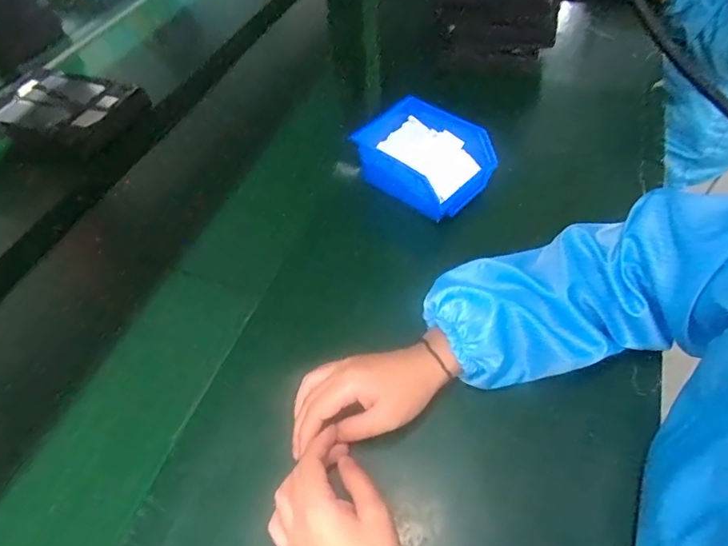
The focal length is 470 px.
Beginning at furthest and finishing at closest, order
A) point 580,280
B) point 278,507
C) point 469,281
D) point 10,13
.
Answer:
point 10,13 → point 469,281 → point 580,280 → point 278,507

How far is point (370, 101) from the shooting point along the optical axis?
1.935ft

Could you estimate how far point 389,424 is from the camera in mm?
391

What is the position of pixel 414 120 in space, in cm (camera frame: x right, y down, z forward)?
(6.3, -19.2, 59.0)

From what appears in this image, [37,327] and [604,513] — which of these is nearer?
[604,513]

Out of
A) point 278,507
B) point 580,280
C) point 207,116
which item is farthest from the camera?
point 207,116

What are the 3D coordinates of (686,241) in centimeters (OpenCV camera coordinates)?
(23.9, -2.4, 35.2)

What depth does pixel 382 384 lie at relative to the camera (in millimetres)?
397

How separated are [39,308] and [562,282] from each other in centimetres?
84.6

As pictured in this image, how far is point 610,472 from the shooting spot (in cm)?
39.9

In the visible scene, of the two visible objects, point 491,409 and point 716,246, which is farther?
point 491,409

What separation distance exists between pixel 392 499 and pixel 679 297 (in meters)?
0.274

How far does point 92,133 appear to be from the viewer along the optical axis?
0.716 metres

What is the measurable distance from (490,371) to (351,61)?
381mm

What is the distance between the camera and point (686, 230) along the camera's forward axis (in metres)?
0.356

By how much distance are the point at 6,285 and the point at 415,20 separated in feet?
2.669

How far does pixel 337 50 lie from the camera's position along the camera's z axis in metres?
0.546

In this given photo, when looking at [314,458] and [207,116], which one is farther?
[207,116]

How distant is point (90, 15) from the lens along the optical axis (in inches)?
40.80

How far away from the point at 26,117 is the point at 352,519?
2.561 ft

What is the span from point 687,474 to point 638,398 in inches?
5.34

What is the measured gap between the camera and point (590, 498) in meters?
0.389

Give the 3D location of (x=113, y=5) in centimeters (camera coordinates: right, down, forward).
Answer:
(-56.7, -60.7, 105.3)
